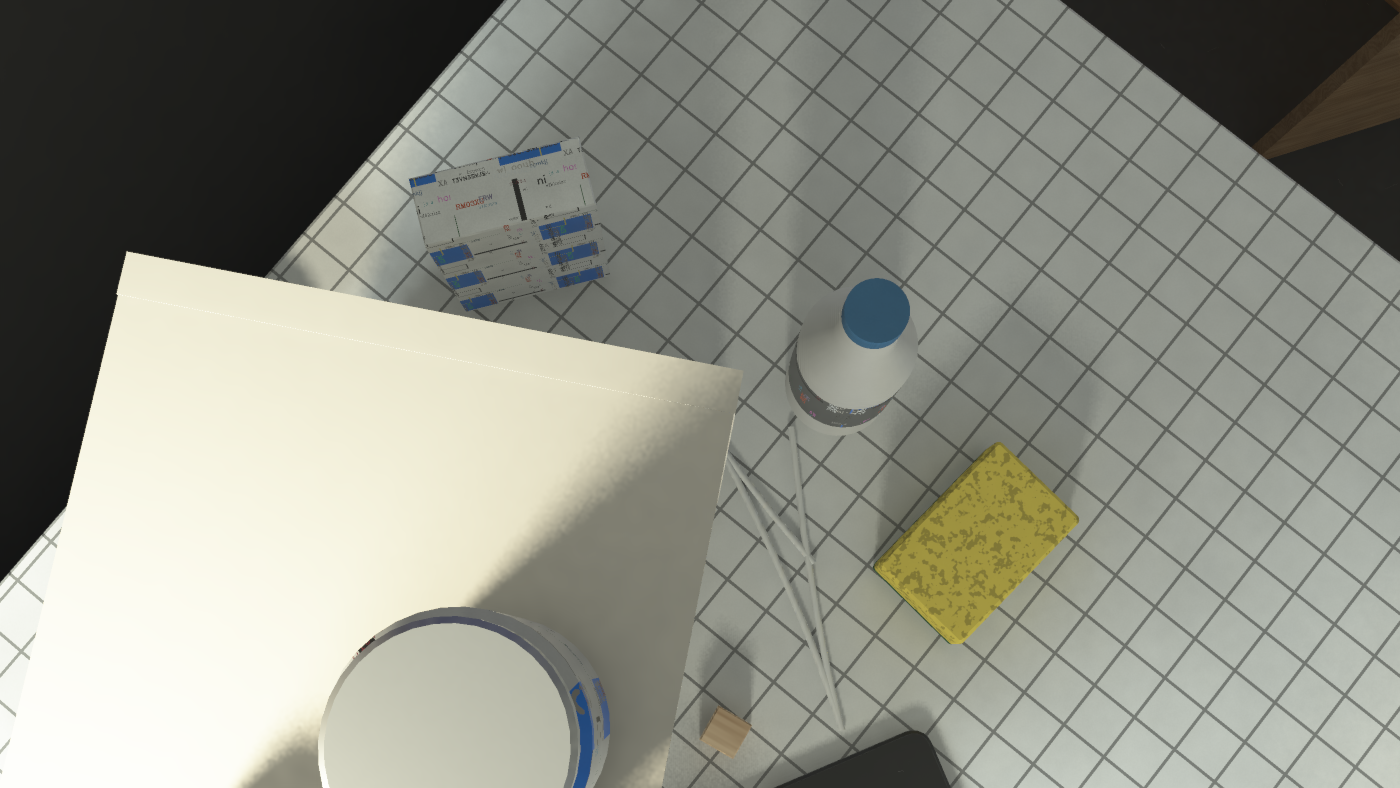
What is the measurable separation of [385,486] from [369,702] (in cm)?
16.8

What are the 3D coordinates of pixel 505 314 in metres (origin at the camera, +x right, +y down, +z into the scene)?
(-0.112, -0.046, 1.089)

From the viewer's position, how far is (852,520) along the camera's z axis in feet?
3.52

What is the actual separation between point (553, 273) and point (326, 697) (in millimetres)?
420

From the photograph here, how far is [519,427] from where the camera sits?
2.241 feet

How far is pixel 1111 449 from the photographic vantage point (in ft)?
3.55

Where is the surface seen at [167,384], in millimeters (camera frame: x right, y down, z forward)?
(-193, -3, 684)

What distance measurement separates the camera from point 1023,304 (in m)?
1.09

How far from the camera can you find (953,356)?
1088 mm

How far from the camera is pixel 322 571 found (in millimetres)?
675

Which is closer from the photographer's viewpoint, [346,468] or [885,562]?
[346,468]

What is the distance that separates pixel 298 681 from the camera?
67.0 centimetres

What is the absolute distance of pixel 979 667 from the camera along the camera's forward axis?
1.06m

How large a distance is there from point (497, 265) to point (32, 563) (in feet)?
1.07

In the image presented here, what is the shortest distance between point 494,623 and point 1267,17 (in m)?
1.60

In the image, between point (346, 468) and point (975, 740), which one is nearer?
point (346, 468)

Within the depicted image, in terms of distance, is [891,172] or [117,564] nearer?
[117,564]

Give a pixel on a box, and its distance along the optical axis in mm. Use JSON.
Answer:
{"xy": [512, 224], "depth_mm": 919}
